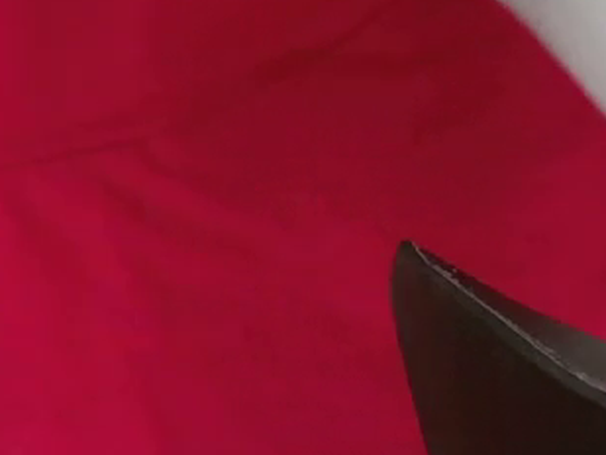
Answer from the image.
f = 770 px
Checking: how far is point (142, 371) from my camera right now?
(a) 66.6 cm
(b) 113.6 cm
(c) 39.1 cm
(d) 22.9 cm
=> (d)
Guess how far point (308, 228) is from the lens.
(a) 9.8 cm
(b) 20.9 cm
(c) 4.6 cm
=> (b)
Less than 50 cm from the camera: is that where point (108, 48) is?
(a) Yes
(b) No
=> (a)
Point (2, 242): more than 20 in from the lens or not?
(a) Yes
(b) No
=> (b)
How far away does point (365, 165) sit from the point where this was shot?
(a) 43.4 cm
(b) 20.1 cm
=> (b)
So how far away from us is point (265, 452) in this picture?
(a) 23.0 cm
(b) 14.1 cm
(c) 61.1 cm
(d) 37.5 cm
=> (a)
